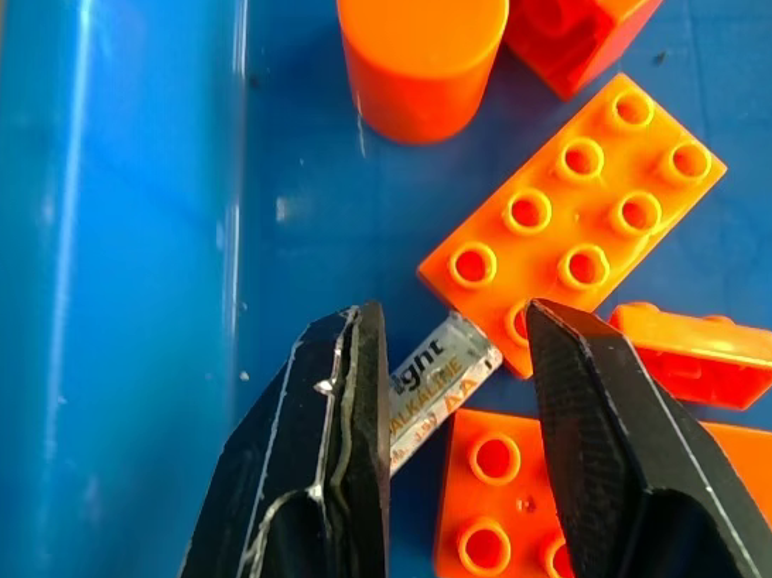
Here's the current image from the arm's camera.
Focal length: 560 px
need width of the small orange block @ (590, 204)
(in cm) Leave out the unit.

2.9

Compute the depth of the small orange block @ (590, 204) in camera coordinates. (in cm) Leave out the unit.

10.9

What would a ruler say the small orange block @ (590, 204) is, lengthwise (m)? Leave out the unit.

0.058

